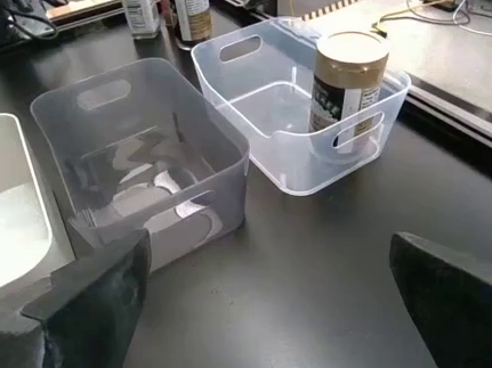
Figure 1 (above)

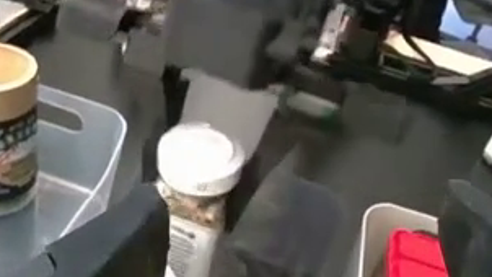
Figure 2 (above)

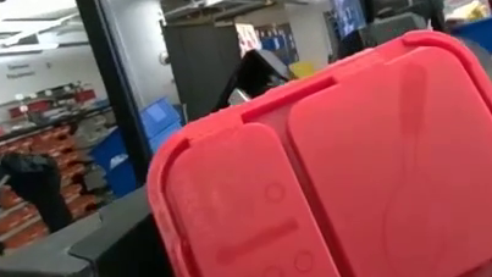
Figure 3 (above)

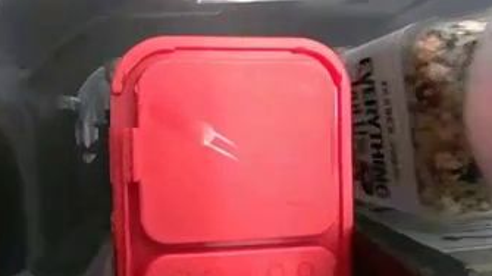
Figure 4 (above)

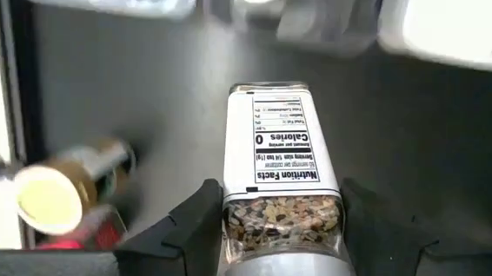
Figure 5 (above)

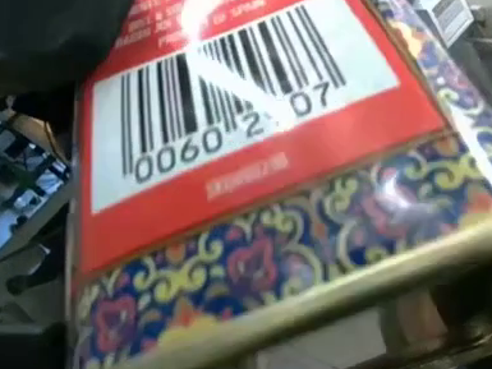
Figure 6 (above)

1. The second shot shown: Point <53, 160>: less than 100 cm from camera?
Yep
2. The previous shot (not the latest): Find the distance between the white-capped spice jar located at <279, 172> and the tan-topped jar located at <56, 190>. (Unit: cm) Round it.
I'd say 24 cm.
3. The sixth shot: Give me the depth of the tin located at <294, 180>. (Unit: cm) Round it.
5 cm or so.
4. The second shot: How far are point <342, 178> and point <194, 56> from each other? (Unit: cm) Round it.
Straight line: 35 cm.
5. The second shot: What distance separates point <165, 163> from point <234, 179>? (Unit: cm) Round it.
They're about 4 cm apart.
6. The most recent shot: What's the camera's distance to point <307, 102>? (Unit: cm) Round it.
Looks like 5 cm.
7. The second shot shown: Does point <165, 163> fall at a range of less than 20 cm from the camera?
Nope
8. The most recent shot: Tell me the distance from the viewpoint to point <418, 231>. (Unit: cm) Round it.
Its depth is about 4 cm.
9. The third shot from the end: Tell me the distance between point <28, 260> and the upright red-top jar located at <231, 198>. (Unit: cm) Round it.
The distance is about 11 cm.
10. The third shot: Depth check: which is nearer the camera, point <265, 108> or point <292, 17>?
The closer one is point <265, 108>.
